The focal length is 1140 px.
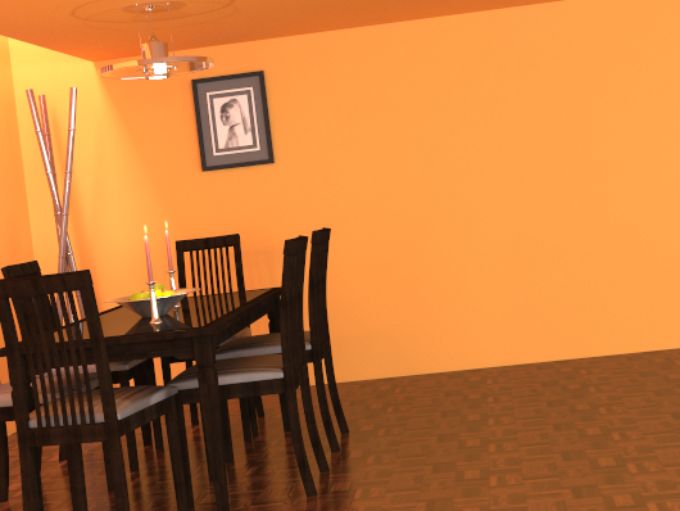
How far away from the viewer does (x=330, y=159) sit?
5.55m

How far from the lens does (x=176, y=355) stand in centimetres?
346

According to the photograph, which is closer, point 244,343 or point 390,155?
point 244,343

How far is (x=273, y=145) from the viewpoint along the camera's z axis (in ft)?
18.3

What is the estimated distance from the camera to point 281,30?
5303mm

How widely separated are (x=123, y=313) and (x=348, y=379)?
1663mm

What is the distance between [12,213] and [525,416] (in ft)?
8.93

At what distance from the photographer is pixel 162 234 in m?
5.69

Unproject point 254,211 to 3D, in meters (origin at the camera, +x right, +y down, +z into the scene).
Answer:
(-0.42, -0.22, 5.62)

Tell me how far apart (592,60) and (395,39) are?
3.11 feet

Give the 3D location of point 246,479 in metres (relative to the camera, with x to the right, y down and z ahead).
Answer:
(-0.31, 0.76, 3.91)

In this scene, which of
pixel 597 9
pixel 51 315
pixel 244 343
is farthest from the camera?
pixel 597 9

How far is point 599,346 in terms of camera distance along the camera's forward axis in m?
5.46

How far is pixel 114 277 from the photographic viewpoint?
5.73m

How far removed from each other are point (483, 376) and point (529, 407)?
81cm

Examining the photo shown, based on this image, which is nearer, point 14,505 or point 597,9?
point 14,505

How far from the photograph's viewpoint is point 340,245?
18.3ft

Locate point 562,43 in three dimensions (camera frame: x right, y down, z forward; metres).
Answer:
(1.07, -1.02, 5.38)

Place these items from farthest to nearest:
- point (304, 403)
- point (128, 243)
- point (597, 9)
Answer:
point (128, 243), point (597, 9), point (304, 403)

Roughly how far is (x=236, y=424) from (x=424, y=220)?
1.37 m

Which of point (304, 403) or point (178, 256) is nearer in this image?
point (304, 403)

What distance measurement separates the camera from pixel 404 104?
18.0ft

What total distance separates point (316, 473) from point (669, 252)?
2.36 m
